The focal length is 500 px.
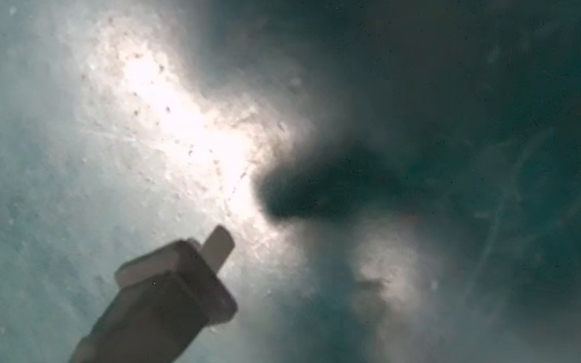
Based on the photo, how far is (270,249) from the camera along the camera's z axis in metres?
0.136

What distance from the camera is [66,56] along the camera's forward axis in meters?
0.143

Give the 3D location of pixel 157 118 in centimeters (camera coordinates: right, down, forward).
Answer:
(-3.7, -1.6, 13.7)

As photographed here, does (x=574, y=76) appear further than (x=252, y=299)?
No

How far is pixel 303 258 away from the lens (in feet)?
0.437

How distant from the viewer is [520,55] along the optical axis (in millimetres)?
104

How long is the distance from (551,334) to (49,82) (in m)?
0.147

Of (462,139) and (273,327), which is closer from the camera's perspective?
(462,139)

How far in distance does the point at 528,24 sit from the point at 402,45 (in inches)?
0.94

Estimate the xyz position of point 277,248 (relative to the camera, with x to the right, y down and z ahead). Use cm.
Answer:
(-0.4, 1.7, 13.5)

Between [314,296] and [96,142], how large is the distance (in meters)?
0.077

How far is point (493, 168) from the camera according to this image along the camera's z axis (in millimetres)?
111

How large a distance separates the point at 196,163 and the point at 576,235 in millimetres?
91

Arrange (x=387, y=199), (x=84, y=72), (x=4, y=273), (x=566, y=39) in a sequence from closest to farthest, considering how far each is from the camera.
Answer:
(x=566, y=39)
(x=387, y=199)
(x=84, y=72)
(x=4, y=273)

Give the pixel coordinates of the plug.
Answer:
(166, 301)

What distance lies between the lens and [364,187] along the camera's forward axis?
0.401 feet

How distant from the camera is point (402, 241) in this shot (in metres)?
0.123

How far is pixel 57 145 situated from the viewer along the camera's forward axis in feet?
0.503
